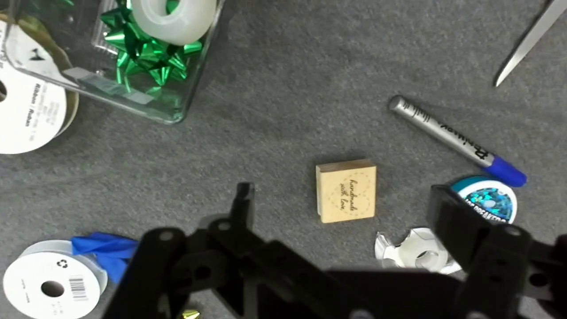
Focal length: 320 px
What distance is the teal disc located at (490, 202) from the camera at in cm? 32.0
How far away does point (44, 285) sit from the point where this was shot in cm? 30.5
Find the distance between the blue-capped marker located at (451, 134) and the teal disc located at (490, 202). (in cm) 8.6
